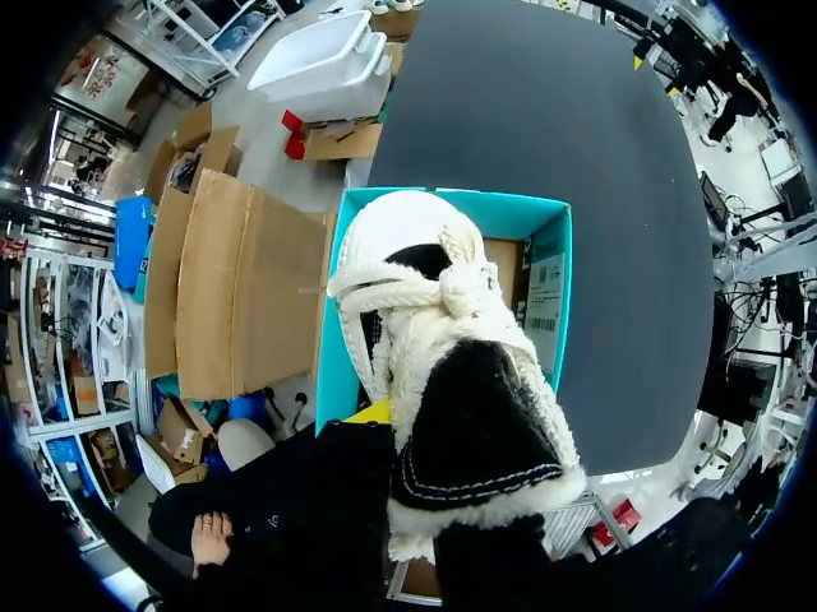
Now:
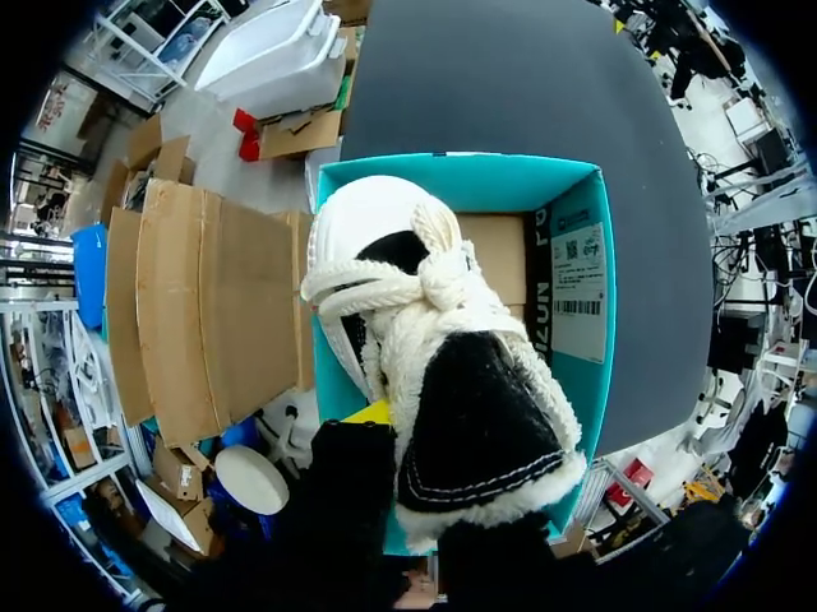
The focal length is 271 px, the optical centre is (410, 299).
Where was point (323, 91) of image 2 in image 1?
[367, 104]
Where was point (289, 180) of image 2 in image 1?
[329, 182]
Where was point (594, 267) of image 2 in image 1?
[554, 290]
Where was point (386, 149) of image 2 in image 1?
[408, 174]
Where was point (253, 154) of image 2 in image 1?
[298, 154]
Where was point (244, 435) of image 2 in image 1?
[252, 410]
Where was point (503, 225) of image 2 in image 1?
[499, 248]
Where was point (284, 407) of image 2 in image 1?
[294, 392]
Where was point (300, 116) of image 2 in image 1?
[344, 125]
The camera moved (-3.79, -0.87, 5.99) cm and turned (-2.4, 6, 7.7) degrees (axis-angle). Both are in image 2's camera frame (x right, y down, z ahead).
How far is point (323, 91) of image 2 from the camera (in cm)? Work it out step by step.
Same point in image 1: (367, 104)
Lens distortion: too large to triangulate
Depth ~ 63.7 cm
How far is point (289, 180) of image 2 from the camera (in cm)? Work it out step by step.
Same point in image 1: (329, 182)
Lens distortion: too large to triangulate
Depth ~ 111.5 cm
